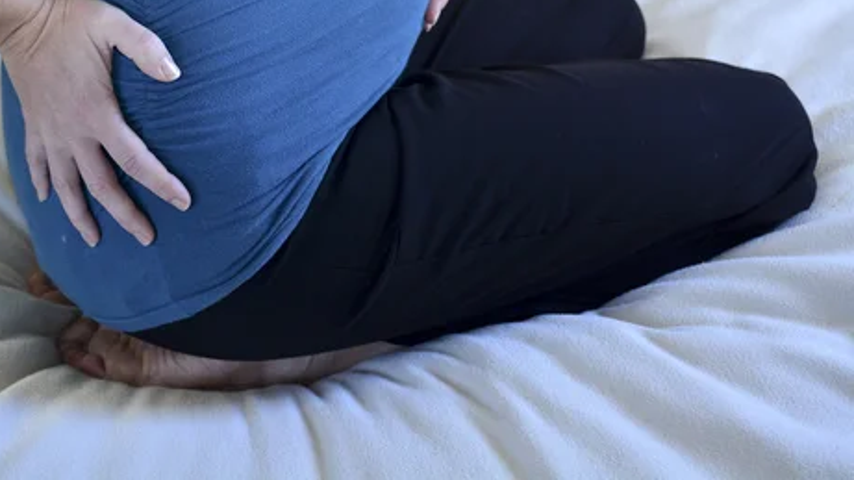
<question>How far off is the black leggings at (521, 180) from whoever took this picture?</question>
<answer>That's 101.7 cm.</answer>
